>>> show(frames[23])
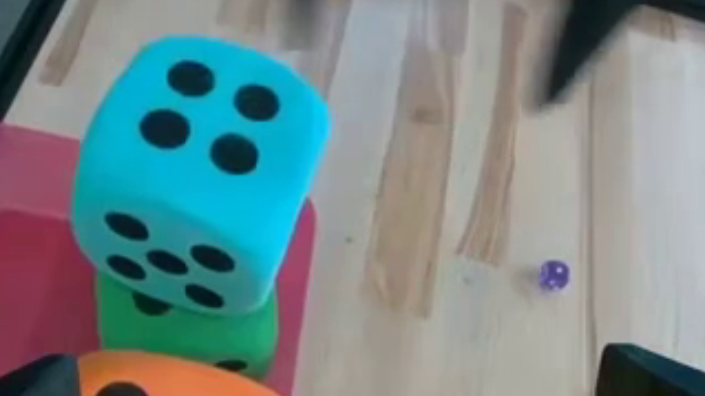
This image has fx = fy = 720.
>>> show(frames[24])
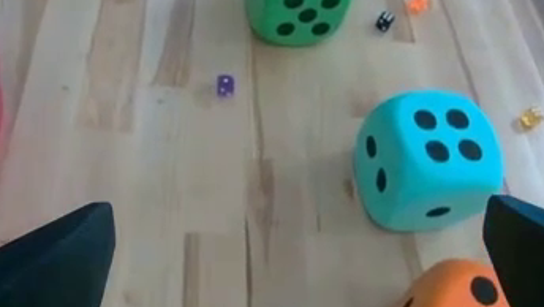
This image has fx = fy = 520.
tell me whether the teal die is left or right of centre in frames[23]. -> left
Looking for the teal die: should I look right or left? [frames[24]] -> right
